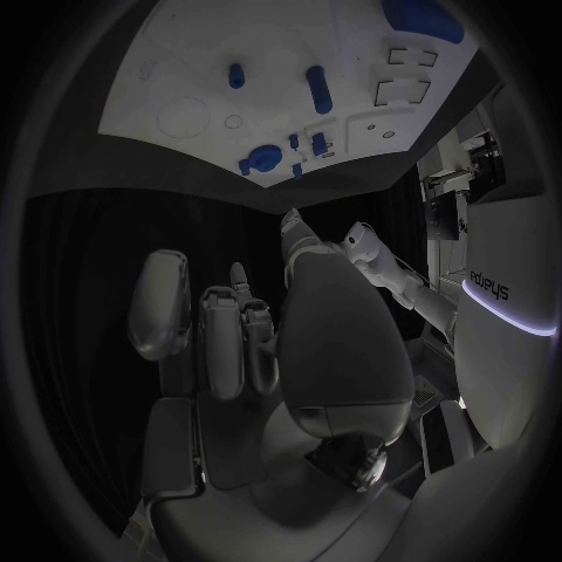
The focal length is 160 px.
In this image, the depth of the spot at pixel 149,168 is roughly 178 millimetres.
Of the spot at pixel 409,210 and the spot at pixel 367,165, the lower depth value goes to the spot at pixel 367,165.
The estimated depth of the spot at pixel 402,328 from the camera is 1172 millimetres.
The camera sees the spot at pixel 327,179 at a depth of 438 millimetres.
